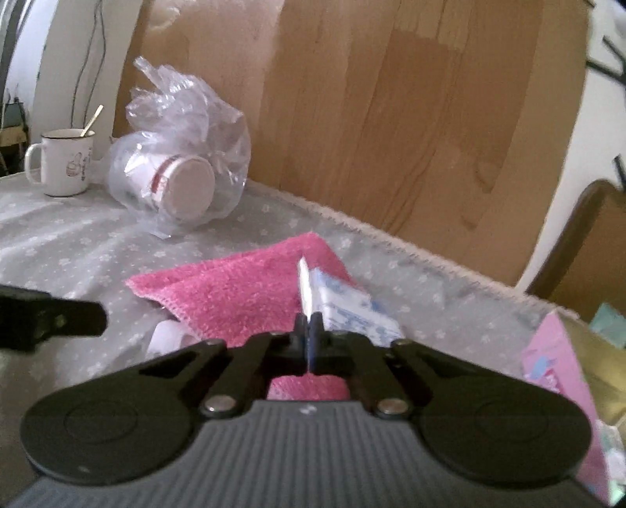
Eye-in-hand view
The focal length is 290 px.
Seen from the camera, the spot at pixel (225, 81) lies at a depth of 14.2 in.
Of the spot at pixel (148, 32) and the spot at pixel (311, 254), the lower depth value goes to the spot at pixel (311, 254).
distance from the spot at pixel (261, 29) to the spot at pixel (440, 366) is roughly 16.6 in
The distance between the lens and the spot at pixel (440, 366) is 2.8 in.
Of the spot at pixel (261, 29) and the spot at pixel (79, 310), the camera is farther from the spot at pixel (261, 29).
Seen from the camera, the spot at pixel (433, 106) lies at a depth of 11.4 in.
